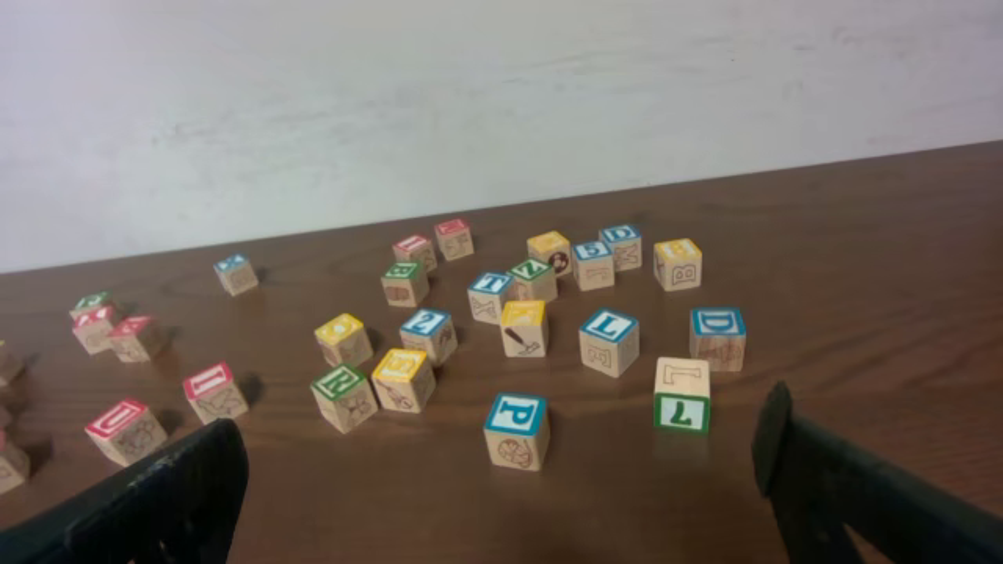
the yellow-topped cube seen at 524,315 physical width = 3.2 cm
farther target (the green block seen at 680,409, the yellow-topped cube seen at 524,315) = The yellow-topped cube
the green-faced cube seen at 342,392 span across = 3.9 cm
